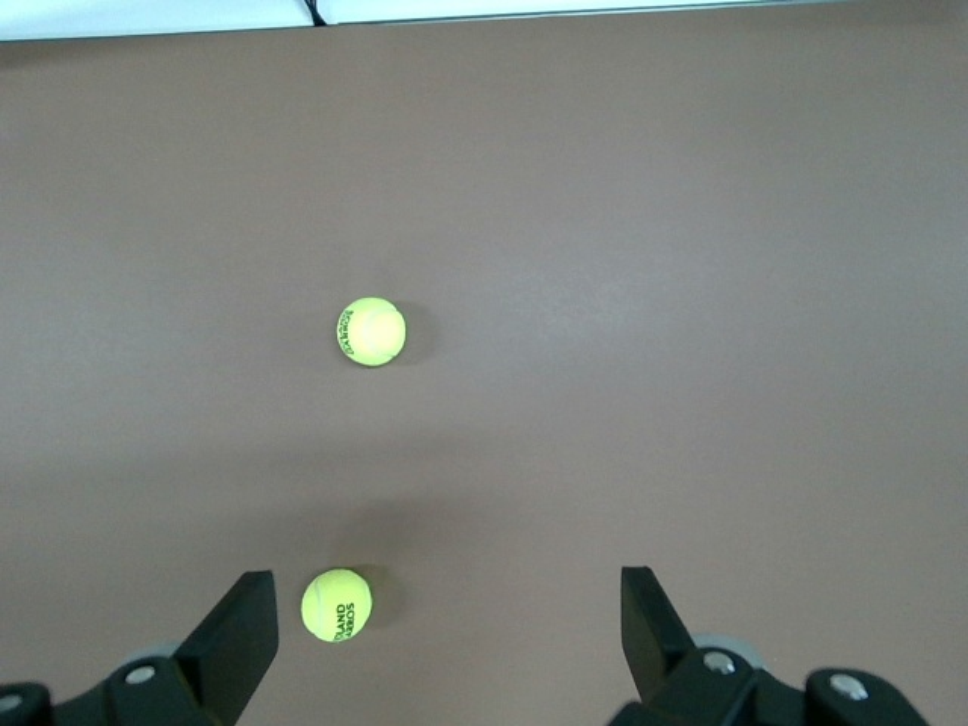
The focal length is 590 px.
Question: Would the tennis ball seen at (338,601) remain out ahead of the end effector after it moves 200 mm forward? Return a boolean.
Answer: True

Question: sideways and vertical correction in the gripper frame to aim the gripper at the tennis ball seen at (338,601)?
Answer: 12.9 cm to the left; 21.1 cm down.

